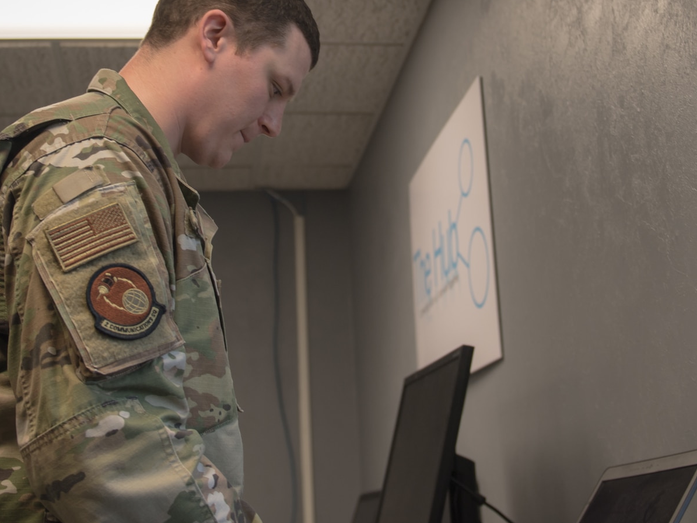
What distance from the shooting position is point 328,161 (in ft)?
13.0

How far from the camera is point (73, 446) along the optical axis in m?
0.73

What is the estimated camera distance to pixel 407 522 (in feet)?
5.87

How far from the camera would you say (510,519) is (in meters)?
2.07

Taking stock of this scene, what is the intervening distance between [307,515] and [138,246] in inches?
130

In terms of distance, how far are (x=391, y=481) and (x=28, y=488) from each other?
4.15 feet

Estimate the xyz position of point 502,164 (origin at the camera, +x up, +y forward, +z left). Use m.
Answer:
(0.22, 2.09, -0.35)

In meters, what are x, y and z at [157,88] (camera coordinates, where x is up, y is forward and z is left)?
(0.20, 1.10, 0.22)

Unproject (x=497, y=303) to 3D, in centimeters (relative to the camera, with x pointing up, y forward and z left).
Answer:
(-10, 211, -34)

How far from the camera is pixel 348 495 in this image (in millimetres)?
3958

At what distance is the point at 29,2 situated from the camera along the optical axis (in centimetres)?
274

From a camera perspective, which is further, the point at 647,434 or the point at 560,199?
the point at 560,199

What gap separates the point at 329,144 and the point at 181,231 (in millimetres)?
2940

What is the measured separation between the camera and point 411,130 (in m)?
3.02

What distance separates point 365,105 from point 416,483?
76.7 inches

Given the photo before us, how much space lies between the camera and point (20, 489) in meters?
0.85

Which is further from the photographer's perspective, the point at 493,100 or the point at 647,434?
the point at 493,100

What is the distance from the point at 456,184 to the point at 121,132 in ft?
5.27

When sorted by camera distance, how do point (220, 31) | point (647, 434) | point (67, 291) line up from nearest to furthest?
point (67, 291) < point (220, 31) < point (647, 434)

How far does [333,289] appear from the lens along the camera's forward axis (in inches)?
165

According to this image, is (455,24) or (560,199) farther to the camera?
(455,24)

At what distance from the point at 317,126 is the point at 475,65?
1.37 m

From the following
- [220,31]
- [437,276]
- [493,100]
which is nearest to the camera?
[220,31]
